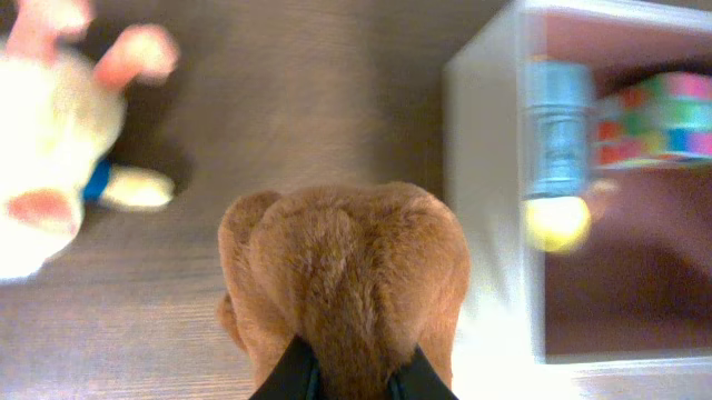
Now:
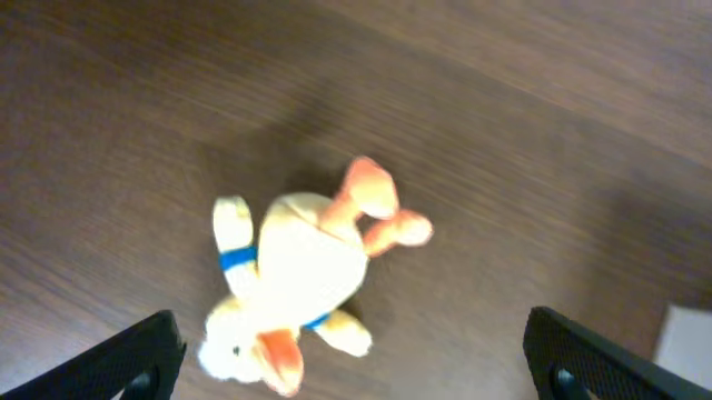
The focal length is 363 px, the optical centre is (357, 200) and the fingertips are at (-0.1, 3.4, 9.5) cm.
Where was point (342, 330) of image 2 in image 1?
[138, 186]
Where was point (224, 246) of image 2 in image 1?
out of view
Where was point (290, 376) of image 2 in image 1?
[57, 226]
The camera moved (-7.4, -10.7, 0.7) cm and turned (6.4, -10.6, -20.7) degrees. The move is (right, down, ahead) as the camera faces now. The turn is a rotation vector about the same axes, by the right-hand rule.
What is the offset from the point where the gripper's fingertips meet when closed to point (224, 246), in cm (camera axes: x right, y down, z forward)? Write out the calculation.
Match in image 1: out of view, so can't triangulate
Depth by eye ≈ 19.8 cm
Right of the camera = (x − centre x) × depth / focal length = (224 − 357) × 19.8 / 363 = -7.3 cm
Down from the camera = (y − centre y) × depth / focal length = (246 − 200) × 19.8 / 363 = 2.5 cm
Offset = (right, down, depth) − fingertips = (-7.3, 2.5, 19.8) − (-0.1, 3.4, 9.5) = (-7.2, -0.9, 10.3) cm
Between the fingers? no
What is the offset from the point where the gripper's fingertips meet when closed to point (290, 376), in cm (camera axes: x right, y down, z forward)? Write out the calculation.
Match in image 1: (57, 226)
Lens distortion: small
Without the rotation = (57, 226) rotated by (-6.4, 10.6, 20.7) degrees = (157, 177)
Shift in y = 177 − 376 = -199 px
Pixels from centre = 177 − 200 = -23 px
Depth = (focal length × move down − pixels from centre × move ahead) / shift = (363 × (-10.7) − (-23) × 0.7) / (-199) = (-3884.1 − (-16.1)) / (-199) = -3868 / (-199) = 19.4 cm
Right of the camera = (x − centre x) × depth / focal length = (290 − 357) × 19.4 / 363 = -3.6 cm
Down from the camera = (y − centre y) × depth / focal length = (376 − 200) × 19.4 / 363 = 9.4 cm
Offset = (right, down, depth) − fingertips = (-3.6, 9.4, 19.4) − (-0.1, 3.4, 9.5) = (-3.5, 6.0, 9.9) cm
Between the fingers? no
